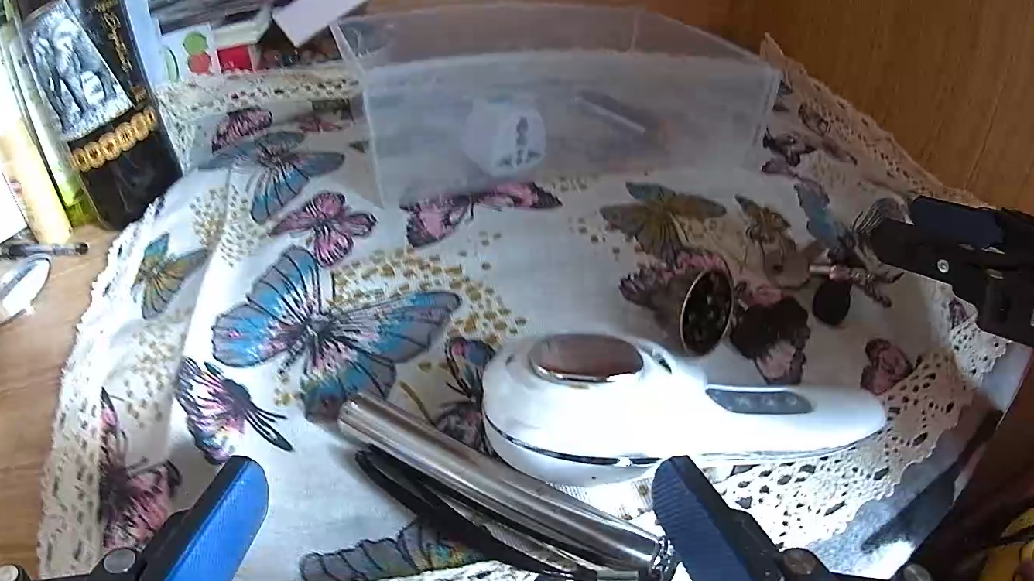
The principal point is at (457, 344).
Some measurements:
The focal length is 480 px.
What are the coordinates, in meters, of the silver metal cylinder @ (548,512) in a camera-centered frame with axes x right, y up, z backward?
Answer:
(0.022, -0.048, -0.114)
Find the dark wine bottle in the camera frame (x right, y up, z backward) and report its coordinates in meters.
Answer:
(-0.213, 0.096, -0.218)
